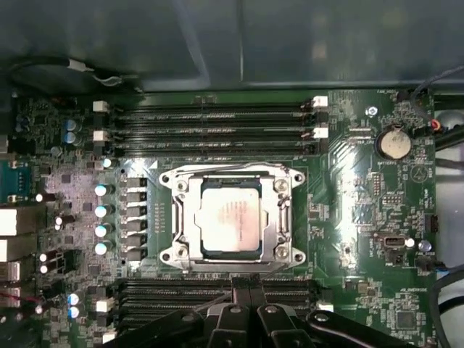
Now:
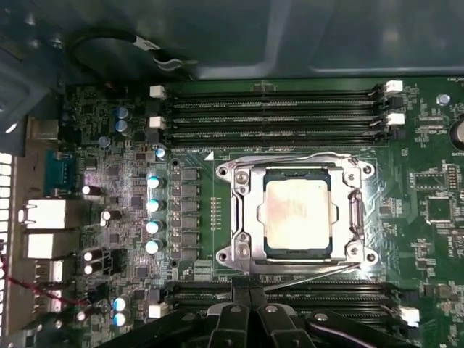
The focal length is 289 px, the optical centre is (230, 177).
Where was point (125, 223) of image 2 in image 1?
[78, 226]
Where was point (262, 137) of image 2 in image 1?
[201, 147]
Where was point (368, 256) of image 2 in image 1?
[296, 256]
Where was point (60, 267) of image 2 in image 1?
[17, 268]
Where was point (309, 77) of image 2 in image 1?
[247, 89]
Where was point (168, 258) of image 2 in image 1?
[118, 257]
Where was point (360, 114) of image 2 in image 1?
[292, 126]
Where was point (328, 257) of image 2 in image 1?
[258, 258]
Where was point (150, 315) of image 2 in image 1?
[97, 309]
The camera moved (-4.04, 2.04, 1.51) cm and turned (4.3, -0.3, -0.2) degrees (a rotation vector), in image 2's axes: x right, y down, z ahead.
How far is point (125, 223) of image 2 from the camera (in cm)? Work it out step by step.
Match in image 1: (78, 226)
Lens distortion: small
Corrected for the turn = (78, 226) rotated by (-4.3, 0.3, 0.2) degrees = (77, 248)
Disparity in x = 77 - 125 = -48 px
Pixels from centre = 77 - 230 = -153 px
Depth = (focal length · move right - pixels from centre · move ahead) / disparity = (289 · (-4.04) - (-153) · 1.51) / (-48) = (-1167.56 - (-231.03)) / (-48) = -936.53 / (-48) = 19.5 cm
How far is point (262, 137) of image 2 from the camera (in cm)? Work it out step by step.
Match in image 1: (201, 147)
Lens distortion: small
Corrected for the turn = (201, 147) rotated by (-4.3, 0.3, 0.2) degrees = (203, 169)
Disparity in x = 203 - 262 = -59 px
Pixels from centre = 203 - 230 = -27 px
Depth = (focal length · move right - pixels from centre · move ahead) / disparity = (289 · (-4.04) - (-27) · 1.51) / (-59) = (-1167.56 - (-40.77)) / (-59) = -1126.79 / (-59) = 19.1 cm
